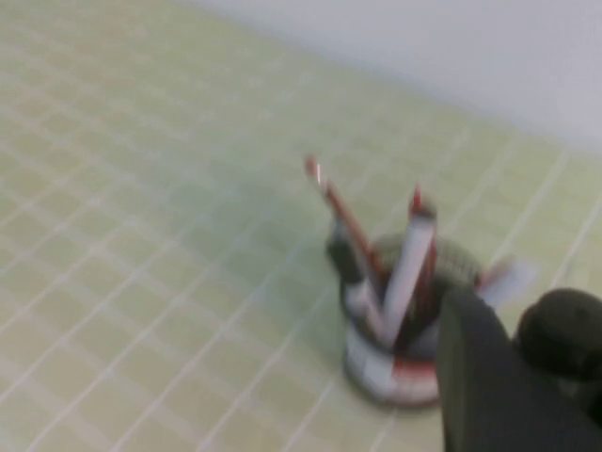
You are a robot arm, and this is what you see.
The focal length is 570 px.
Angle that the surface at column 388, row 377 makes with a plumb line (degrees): 1
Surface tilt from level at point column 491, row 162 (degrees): 0
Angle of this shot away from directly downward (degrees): 40
